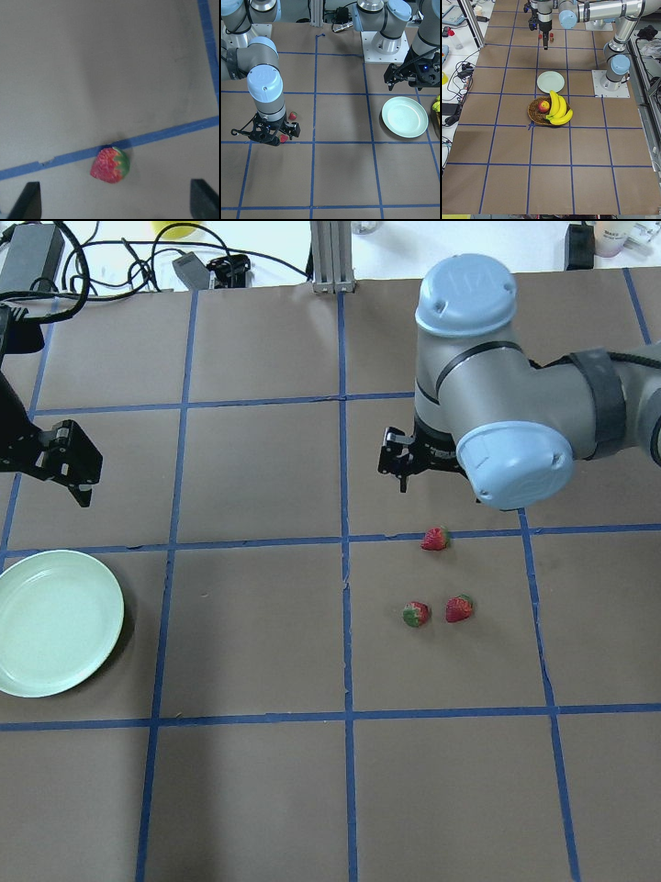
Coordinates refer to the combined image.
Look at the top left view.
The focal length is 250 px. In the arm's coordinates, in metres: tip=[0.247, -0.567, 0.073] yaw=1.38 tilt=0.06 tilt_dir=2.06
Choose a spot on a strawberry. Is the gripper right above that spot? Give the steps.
Strawberry: pixel (110, 165)
Spot straight below the gripper: (106, 157)
Gap right in the image ≈ 0.003 m
Gap up in the image ≈ -0.006 m
Image right, in the arm's axes = (cos(yaw), sin(yaw)) = (cos(1.38), sin(1.38)) = (0.190, 0.982)
Image up, in the arm's axes = (-sin(yaw), cos(yaw)) = (-0.982, 0.190)
Move = gap right × image right + gap up × image up = 0.003 × (0.190, 0.982) + (-0.006) × (-0.982, 0.190) = (0.006, 0.002) m
Goal = tip + move = (0.247, -0.567) + (0.006, 0.002) = (0.253, -0.565) m
Distance to move = √(0.006² + 0.002²) = 0.006 m
Lined up (within 0.02 m)? 0.006 < 0.02, so yes
